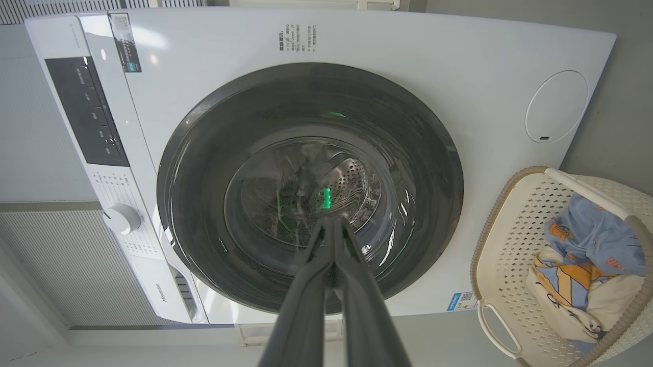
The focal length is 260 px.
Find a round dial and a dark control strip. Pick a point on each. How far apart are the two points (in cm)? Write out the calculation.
Round dial: pixel (121, 218), depth ~ 38.8 cm
Dark control strip: pixel (84, 111), depth ~ 32.1 cm
Gap in the image plane ~ 14.9 cm
Depth gap = 38.8 - 32.1 = 6.7 cm
Distance = sqrt(gap in the image plane**2 + depth gap**2) = sqrt(14.9**2 + 6.7**2) = 16.3 cm
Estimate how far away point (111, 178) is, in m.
0.369
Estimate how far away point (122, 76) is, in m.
0.304
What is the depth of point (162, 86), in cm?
31.2
